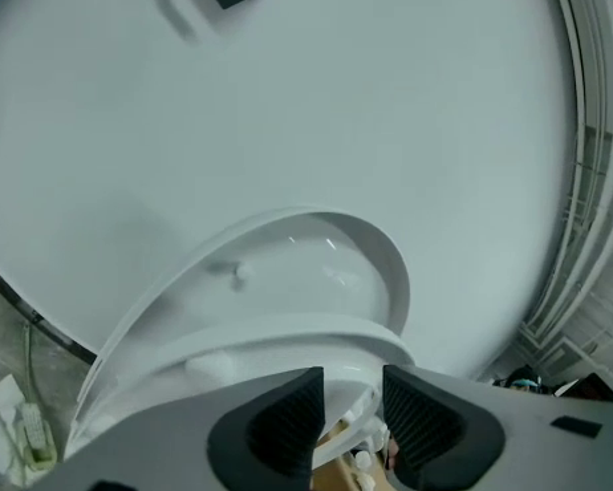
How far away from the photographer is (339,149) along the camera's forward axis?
266 mm

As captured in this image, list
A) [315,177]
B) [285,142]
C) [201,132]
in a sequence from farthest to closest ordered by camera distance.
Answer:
1. [315,177]
2. [285,142]
3. [201,132]

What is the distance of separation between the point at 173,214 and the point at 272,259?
12.2 cm

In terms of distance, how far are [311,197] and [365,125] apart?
135mm

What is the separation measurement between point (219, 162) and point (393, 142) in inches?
10.16

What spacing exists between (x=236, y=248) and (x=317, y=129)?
0.176 meters

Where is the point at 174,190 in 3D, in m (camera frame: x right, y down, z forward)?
(-0.143, -0.061, 0.206)

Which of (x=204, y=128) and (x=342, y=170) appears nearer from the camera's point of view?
(x=204, y=128)

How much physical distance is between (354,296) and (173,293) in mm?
235

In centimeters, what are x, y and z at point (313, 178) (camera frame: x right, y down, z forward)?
(0.8, -8.9, 26.6)

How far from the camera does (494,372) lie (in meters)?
2.206

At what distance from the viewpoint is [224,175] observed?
0.728 ft

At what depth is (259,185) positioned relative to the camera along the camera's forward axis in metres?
0.239

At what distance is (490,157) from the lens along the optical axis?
1.293 feet

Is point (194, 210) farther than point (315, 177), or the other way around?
point (315, 177)

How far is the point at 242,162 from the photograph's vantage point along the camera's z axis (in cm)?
22.4

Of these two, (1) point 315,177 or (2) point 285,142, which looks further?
(1) point 315,177

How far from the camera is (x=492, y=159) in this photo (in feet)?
1.318

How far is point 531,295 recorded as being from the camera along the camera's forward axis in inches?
47.23

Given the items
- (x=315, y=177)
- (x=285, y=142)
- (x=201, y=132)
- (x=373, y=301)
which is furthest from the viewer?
(x=373, y=301)

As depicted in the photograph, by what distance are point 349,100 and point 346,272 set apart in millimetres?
241

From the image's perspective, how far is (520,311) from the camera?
1245 mm

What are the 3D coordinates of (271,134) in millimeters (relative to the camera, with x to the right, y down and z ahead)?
(-44, -129, 227)
